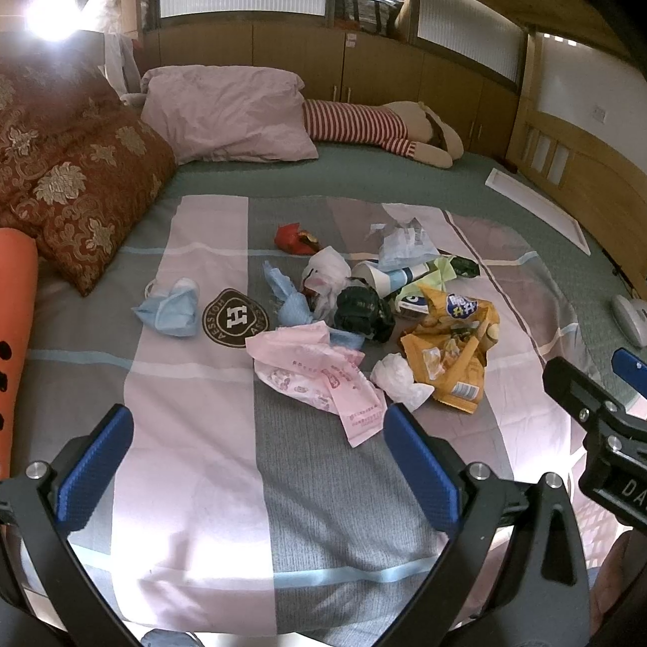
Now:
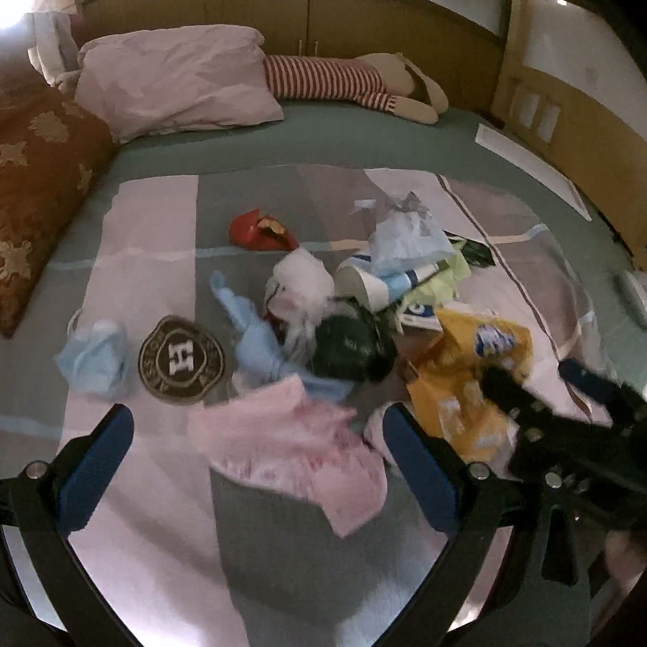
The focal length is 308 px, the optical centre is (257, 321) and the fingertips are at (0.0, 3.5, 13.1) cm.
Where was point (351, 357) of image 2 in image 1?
[361, 312]
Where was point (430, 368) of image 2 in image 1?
[419, 330]
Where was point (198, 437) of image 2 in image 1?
[246, 368]
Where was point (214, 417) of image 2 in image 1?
[264, 339]
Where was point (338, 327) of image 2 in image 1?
[352, 293]
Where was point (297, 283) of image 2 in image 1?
[326, 268]
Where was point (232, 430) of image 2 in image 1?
[276, 350]
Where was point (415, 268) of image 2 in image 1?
[410, 266]
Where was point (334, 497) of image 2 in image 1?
[348, 407]
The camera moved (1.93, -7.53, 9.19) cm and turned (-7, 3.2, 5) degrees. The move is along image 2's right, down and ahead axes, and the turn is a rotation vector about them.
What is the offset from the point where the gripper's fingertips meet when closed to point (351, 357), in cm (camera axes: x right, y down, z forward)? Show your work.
In image 1: (361, 312)
Lens distortion: small
With the camera's turn undone = (361, 312) rotated by (7, -3.2, -5) degrees = (341, 266)
Parallax in y = 266 − 357 = -91 px
Pixels from centre = 266 − 321 = -55 px
Depth = (focal length × move down − pixels from centre × move ahead) ÷ parallax = (308 × (-7.53) − (-55) × 9.19) ÷ (-91) = (-2319.24 − (-505.45)) ÷ (-91) = -1813.79 ÷ (-91) = 19.9 cm
Right of the camera ≈ 6.3 cm
Down from the camera ≈ 2.5 cm
Offset = (right, down, depth) − fingertips = (6.3, 2.5, 19.9) − (0.0, 3.5, 13.1) = (6.3, -1.0, 6.8) cm
Would closing now pinch that exact spot? no
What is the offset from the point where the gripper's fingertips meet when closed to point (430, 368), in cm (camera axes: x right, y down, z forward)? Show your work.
In image 1: (419, 330)
Lens distortion: too large to triangulate
Estimated depth ≈ 20.1 cm
Right of the camera ≈ 12.9 cm
Down from the camera ≈ 3.5 cm
Offset = (right, down, depth) − fingertips = (12.9, 3.5, 20.1) − (0.0, 3.5, 13.1) = (12.9, 0.0, 7.0) cm
Would closing now pinch that exact spot? no
